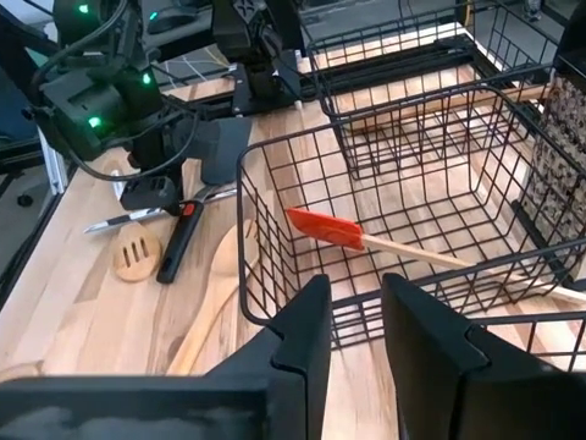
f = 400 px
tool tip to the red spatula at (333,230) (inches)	12.0
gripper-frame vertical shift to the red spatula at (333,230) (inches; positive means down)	3.9
